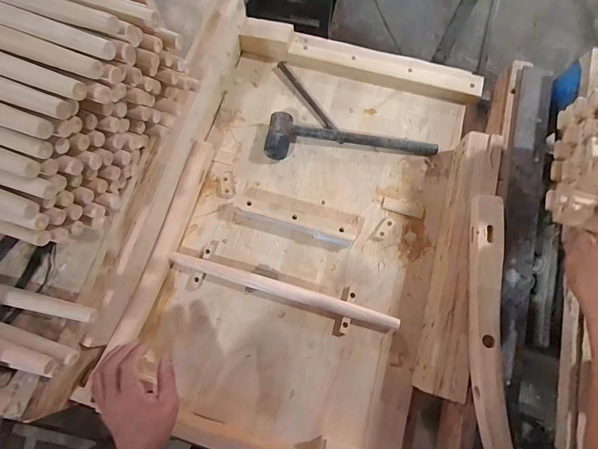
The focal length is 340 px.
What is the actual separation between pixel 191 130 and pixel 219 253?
0.230m

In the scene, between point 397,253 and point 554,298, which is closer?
point 554,298

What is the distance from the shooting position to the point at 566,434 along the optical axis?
43.1 cm

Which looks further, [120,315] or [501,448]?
[120,315]

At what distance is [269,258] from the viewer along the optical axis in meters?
0.631

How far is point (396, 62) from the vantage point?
716 mm

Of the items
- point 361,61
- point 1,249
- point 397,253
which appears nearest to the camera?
point 1,249

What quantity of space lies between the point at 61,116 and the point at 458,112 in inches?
27.19

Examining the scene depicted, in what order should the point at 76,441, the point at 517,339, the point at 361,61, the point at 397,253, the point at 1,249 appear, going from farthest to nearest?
1. the point at 76,441
2. the point at 361,61
3. the point at 397,253
4. the point at 517,339
5. the point at 1,249

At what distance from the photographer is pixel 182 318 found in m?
0.601

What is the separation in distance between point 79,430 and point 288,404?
1090 millimetres

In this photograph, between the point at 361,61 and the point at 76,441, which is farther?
the point at 76,441

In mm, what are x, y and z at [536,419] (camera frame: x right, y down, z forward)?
(409, 337, 596)

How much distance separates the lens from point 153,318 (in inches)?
23.47

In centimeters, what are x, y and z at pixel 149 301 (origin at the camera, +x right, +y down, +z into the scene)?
(-25.7, 13.3, 58.0)

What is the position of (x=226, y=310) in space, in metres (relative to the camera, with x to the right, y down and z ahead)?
(-0.129, 0.154, 0.604)

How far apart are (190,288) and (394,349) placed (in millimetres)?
374

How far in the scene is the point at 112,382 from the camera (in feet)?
1.491

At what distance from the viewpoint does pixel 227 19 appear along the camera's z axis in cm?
65.1

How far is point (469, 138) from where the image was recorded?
625 millimetres

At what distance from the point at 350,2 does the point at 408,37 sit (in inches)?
15.05

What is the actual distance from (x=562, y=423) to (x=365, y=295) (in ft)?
0.997

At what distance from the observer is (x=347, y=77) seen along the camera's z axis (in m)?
0.727
